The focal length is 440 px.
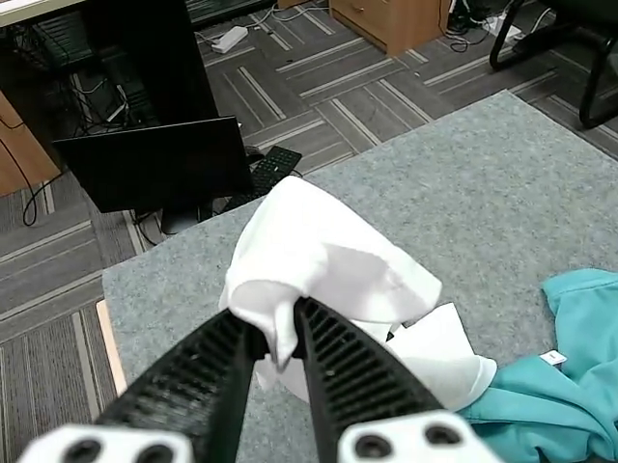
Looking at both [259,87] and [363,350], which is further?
[259,87]

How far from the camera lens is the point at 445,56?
1.791 meters

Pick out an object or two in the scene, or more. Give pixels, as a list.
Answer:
- crumpled white cotton shirt (328, 261)

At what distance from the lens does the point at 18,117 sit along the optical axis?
1498mm

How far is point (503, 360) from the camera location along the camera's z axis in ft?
1.253

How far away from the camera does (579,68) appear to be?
159.6cm

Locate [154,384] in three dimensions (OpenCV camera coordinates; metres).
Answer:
(-0.029, 0.032, 0.089)

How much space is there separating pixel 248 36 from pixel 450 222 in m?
2.014

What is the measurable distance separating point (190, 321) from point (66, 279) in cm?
111.7

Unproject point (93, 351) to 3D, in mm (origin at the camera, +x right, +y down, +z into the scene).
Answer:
(-565, 346, 1215)

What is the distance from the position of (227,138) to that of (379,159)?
0.577 metres

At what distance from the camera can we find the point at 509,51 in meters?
1.757

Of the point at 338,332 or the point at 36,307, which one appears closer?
the point at 338,332

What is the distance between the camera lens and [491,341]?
0.392 metres

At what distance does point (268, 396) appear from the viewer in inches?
15.98

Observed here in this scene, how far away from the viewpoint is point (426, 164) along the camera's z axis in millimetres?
533

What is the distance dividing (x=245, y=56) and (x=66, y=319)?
1415mm
